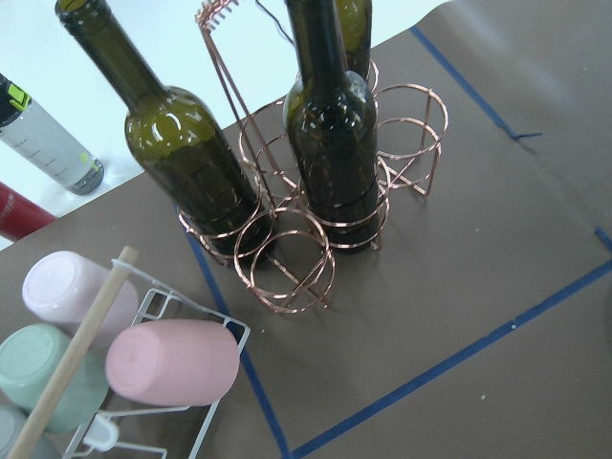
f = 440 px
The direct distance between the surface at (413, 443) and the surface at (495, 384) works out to 3.9 inches.
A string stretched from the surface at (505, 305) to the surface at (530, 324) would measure 1.2 inches.
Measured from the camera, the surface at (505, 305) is 18.4 inches away.
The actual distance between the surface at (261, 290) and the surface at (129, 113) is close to 10.1 inches.
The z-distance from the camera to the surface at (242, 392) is 18.6 inches.
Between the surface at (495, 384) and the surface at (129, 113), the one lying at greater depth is the surface at (495, 384).
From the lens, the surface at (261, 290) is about 20.1 inches away.
